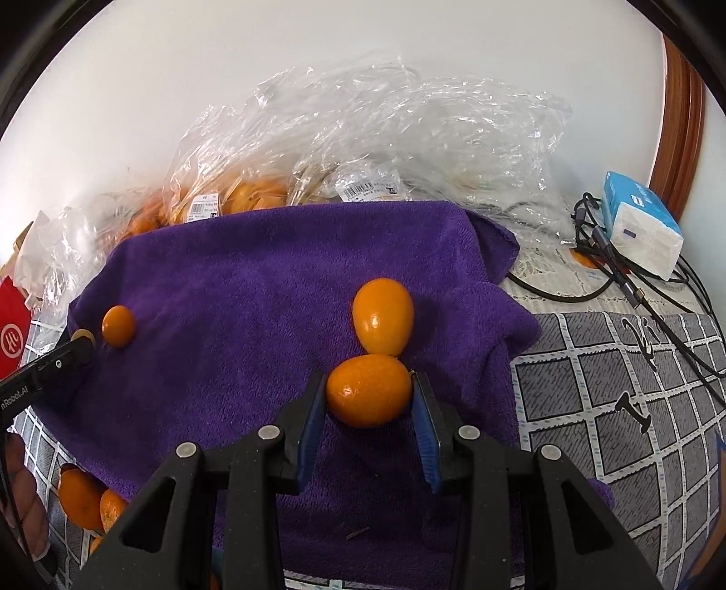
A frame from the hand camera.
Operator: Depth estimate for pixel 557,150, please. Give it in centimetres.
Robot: 25.1 cm.
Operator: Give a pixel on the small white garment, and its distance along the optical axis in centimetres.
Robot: Not in view.
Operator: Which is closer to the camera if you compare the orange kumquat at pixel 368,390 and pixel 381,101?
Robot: The orange kumquat at pixel 368,390.
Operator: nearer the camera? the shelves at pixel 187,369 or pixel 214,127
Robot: Shelves not visible.
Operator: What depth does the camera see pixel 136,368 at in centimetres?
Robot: 14.2 cm.
